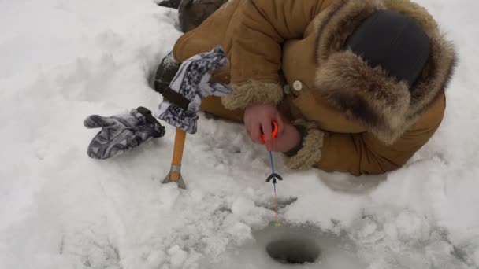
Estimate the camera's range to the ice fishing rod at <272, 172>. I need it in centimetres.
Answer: roughly 158.6 cm
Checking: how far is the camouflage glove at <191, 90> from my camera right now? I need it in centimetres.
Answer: roughly 155.3 cm
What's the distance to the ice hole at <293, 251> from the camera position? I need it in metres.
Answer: roughly 1.585 m
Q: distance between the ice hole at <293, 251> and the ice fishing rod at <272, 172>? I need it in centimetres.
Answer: roughly 19.9 cm
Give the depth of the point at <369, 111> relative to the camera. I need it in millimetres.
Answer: roughly 1376 mm
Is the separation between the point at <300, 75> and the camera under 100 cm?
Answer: no
